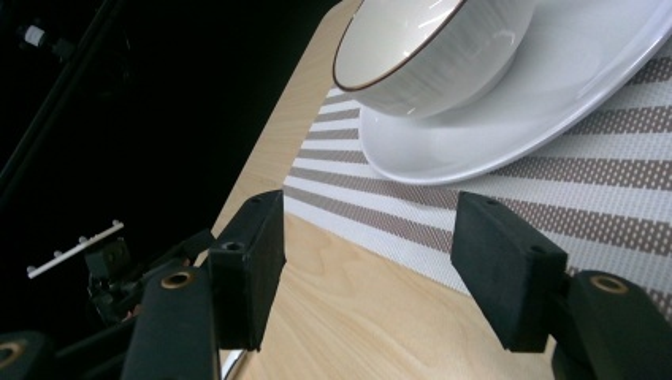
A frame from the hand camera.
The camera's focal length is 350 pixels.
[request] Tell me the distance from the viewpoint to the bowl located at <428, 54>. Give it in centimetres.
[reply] 14 centimetres
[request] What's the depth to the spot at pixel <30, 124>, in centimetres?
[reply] 84 centimetres
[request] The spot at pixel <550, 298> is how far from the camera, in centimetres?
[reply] 7 centimetres
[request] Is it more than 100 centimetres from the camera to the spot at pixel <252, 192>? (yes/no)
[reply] no
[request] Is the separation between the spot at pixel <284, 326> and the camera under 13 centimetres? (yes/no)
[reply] no
